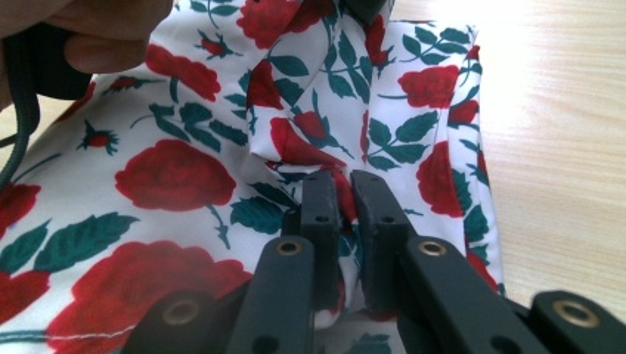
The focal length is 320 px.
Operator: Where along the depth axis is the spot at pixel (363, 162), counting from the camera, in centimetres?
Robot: Around 12.7 centimetres.
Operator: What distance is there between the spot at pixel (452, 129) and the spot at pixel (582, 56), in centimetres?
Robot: Around 14.6 centimetres.
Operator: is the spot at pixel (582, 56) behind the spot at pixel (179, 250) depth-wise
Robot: Yes.
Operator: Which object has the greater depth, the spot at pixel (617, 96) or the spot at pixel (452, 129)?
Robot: The spot at pixel (617, 96).
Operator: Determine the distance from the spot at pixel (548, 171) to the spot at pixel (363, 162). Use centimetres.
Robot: Around 9.4 centimetres.
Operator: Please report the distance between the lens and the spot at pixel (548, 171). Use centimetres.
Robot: Around 15.0 centimetres.
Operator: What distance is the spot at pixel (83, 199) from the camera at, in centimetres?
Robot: Around 9.4 centimetres.
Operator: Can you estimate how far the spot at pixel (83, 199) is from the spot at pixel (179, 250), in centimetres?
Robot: Around 3.3 centimetres.
